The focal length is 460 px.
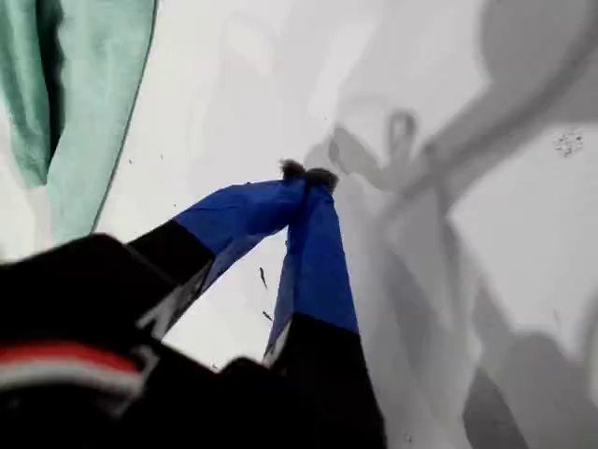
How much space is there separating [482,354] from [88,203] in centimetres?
28.0

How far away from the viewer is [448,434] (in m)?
0.183

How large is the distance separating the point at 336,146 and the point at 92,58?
18.3 cm

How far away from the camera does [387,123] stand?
164mm

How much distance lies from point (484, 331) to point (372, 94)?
9.3cm

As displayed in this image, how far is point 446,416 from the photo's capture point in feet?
0.597

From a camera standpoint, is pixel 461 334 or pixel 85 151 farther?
pixel 85 151

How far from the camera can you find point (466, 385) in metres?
0.173

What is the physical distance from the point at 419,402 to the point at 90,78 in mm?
260

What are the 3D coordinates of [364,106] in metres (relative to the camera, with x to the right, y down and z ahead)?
(0.025, -0.043, 0.167)

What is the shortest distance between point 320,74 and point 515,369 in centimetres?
12.8

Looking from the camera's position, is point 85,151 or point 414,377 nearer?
point 414,377

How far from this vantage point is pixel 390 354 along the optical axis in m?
0.192

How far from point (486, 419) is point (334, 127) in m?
0.123

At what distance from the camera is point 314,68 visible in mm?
177

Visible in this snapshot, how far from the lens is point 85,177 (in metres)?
0.324

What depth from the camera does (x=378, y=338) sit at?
0.636 feet

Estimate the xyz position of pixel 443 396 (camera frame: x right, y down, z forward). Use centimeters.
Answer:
(5.7, 6.7, 18.0)

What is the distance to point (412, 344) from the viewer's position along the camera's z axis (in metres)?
0.184

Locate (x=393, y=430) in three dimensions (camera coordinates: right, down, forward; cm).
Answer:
(4.3, 9.0, 20.1)
